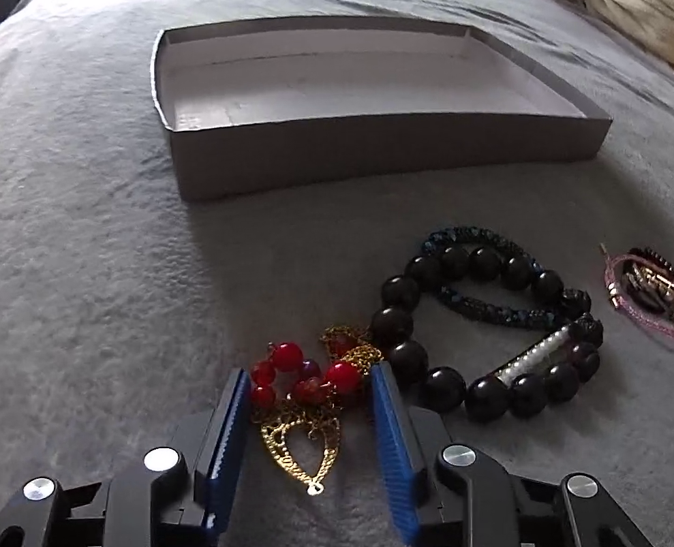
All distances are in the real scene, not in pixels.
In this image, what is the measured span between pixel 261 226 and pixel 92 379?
9.2cm

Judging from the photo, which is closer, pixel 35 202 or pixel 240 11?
pixel 35 202

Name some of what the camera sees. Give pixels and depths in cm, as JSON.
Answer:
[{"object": "empty grey box", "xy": [367, 152], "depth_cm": 19.2}]

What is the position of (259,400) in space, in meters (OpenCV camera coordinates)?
(-0.022, 0.037, 0.116)

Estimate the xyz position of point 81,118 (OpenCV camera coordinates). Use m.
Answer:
(-0.174, -0.107, 0.235)

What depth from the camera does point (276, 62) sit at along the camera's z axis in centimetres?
30.2

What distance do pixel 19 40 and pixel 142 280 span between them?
524 millimetres

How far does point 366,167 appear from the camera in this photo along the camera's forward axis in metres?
0.20

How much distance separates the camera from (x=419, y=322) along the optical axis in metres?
0.15

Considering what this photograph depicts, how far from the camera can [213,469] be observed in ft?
0.24

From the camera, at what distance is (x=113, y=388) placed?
0.382 ft

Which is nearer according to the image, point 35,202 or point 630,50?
point 35,202

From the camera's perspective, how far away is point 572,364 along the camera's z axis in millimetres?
128

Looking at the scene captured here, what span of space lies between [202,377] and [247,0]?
0.52 metres

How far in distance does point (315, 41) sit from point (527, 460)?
333mm

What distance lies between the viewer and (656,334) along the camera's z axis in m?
0.15

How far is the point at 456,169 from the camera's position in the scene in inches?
8.71

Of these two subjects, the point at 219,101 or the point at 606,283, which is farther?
the point at 219,101
